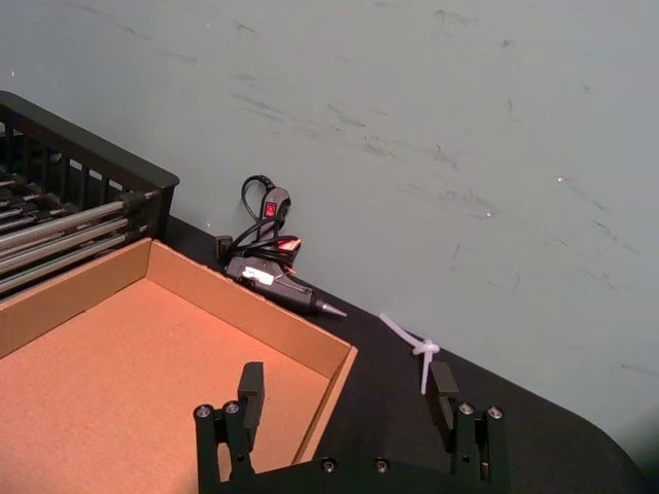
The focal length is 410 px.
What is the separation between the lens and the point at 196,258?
0.416 m

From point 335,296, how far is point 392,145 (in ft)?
0.560

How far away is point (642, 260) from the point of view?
33.8 centimetres

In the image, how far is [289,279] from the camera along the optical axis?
388mm

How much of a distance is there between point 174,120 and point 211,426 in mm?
370

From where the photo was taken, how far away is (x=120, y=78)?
1.424ft

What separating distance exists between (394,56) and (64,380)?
0.342 metres

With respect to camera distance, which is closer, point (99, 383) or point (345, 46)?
point (99, 383)

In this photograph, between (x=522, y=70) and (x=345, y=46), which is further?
(x=345, y=46)

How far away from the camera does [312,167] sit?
0.397 metres

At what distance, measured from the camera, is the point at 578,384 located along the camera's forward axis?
1.293 feet

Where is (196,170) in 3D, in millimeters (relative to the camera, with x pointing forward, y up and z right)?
(442, 91, -148)

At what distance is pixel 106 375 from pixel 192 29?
323mm

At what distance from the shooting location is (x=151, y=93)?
0.428m

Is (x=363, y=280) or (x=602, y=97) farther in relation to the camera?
(x=363, y=280)

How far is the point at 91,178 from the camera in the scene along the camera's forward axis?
0.379 metres

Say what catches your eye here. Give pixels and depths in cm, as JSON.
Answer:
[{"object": "brown box", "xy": [154, 351], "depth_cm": 29.5}]

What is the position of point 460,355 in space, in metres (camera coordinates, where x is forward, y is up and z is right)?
(0.422, -0.107, 0.134)
